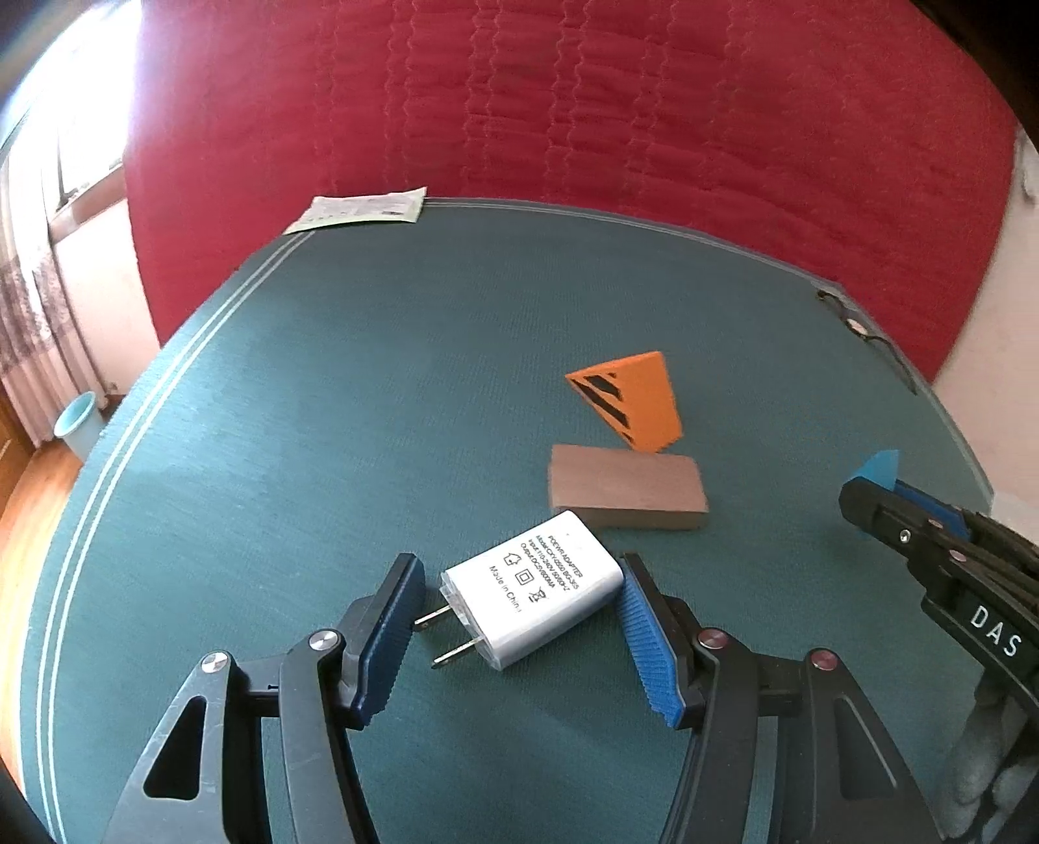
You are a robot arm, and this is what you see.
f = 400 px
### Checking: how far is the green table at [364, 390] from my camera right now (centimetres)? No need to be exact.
18 cm

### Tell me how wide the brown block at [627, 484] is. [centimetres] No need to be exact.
3 cm

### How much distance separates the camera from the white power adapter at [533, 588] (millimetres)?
101 mm

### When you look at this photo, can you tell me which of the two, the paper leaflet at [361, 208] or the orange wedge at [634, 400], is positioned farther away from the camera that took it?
the paper leaflet

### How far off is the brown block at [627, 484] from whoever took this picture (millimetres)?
142 mm

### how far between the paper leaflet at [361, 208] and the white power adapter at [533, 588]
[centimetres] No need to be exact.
43 cm

